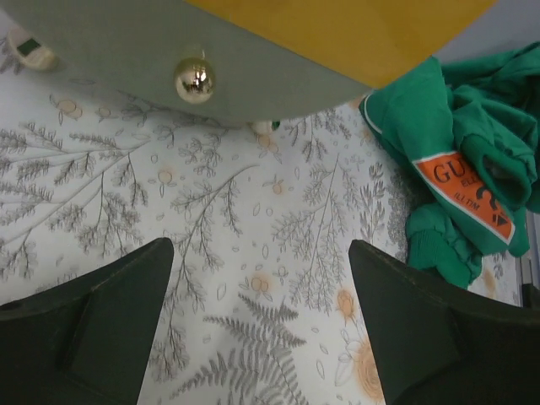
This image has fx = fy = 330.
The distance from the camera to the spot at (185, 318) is 19.1 cm.
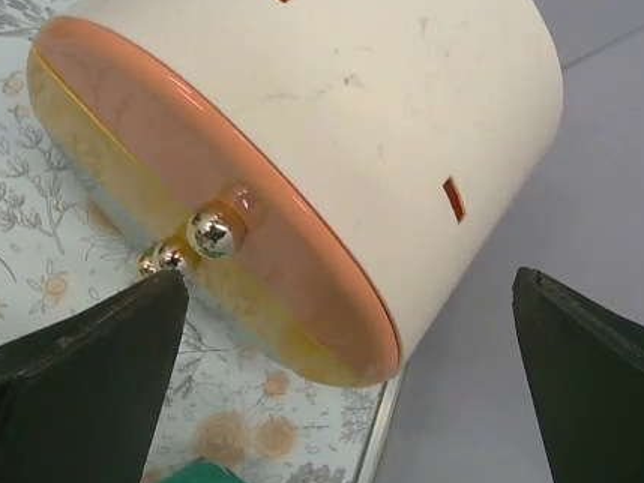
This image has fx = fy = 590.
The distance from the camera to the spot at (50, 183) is 40.8 cm.
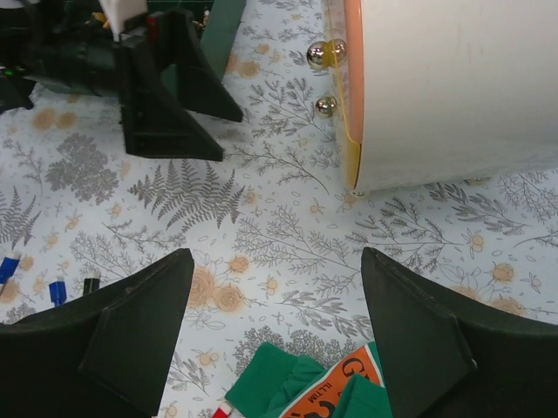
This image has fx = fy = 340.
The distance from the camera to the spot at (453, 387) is 7.0 cm.
